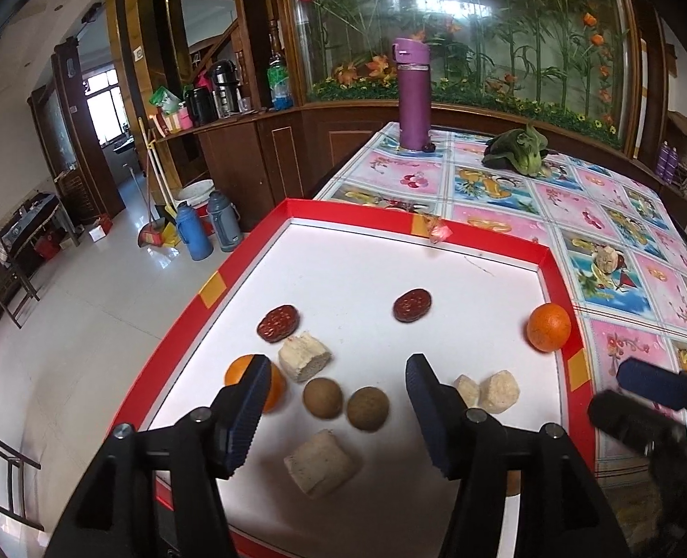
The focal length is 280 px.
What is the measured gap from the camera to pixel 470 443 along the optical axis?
64 mm

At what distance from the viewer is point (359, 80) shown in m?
1.125

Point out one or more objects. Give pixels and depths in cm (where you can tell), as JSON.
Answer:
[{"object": "pale cut chunk", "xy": [304, 357], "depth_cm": 14.7}, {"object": "orange", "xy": [275, 389]}, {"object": "red-rimmed tray", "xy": [560, 281], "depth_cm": 18.0}]

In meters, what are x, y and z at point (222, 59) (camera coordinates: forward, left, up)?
(1.235, 0.734, 1.381)

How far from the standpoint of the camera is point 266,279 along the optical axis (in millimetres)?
226

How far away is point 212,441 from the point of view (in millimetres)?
64

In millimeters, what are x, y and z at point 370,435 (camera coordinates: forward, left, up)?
(133, -15, -83)

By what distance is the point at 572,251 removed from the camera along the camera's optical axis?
246mm

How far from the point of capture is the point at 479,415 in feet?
0.236

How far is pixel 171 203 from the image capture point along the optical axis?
1714 mm

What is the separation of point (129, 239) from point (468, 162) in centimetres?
260.4

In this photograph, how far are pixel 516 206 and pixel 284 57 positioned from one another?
1.372 meters

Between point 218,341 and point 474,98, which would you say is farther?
point 474,98

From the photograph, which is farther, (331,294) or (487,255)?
(487,255)

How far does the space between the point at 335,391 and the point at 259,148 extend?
144.2 centimetres

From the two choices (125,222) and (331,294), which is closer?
(331,294)

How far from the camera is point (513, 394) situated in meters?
0.130

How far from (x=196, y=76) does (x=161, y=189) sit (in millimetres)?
851
